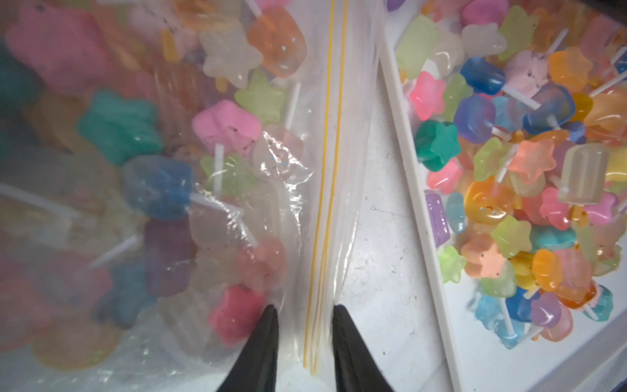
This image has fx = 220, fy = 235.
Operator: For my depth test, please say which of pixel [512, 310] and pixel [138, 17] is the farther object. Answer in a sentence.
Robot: Of pixel [512, 310] and pixel [138, 17], the one with the larger depth is pixel [512, 310].
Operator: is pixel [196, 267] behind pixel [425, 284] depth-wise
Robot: No.
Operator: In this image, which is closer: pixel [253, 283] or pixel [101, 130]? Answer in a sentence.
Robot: Comparing how far pixel [253, 283] and pixel [101, 130] are from the camera, the nearer is pixel [101, 130].
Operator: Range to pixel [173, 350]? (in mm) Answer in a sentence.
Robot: The picture puts pixel [173, 350] at a depth of 92 mm.
